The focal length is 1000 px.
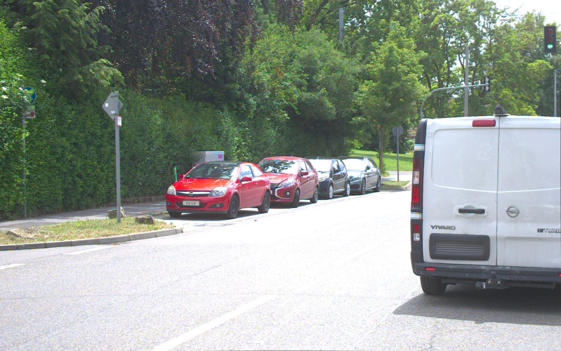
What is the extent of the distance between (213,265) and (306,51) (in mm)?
31114

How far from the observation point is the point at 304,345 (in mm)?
8090

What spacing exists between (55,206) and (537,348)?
58.7ft

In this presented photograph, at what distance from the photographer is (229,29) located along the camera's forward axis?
3265 cm

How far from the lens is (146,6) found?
27783 millimetres

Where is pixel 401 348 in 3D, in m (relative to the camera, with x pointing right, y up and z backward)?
(0.99, -1.41, -8.07)

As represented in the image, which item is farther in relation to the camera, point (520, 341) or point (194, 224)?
point (194, 224)

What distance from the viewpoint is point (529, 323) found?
30.6ft

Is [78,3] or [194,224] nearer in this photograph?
[194,224]

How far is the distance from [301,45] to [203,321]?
36.0 meters

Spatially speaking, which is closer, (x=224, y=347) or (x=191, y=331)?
(x=224, y=347)

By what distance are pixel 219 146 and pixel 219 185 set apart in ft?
31.6

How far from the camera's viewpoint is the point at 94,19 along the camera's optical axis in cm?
2529

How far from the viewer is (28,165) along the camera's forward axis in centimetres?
2310

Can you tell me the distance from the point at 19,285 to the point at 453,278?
5477 millimetres

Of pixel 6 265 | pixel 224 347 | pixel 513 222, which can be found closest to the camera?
pixel 224 347

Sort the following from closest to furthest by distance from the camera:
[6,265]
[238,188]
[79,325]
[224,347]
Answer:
[224,347], [79,325], [6,265], [238,188]

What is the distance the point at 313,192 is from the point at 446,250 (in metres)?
20.8

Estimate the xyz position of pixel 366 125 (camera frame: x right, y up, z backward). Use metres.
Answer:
(4.31, 2.27, -48.80)

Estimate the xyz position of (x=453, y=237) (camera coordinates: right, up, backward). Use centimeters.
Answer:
(173, -64, -995)

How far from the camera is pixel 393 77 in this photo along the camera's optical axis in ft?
145

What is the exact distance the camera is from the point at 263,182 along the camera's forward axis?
2632 centimetres

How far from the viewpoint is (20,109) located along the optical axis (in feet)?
74.7
